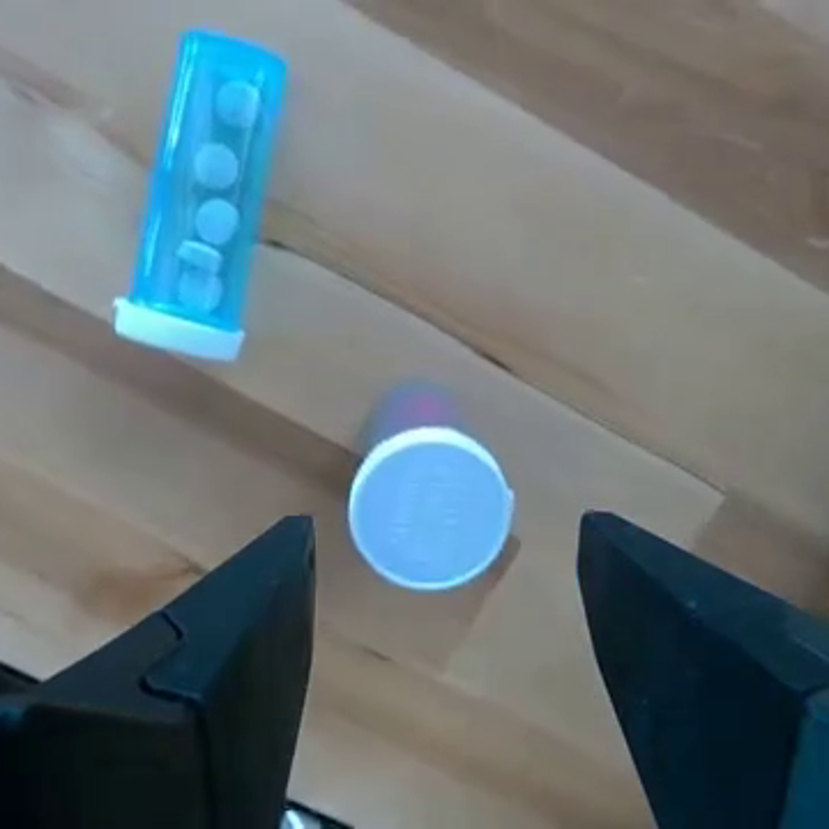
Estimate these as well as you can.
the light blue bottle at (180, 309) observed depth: 16.1 centimetres.
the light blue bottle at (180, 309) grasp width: 2.3 centimetres.
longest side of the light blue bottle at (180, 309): 6.6 centimetres.
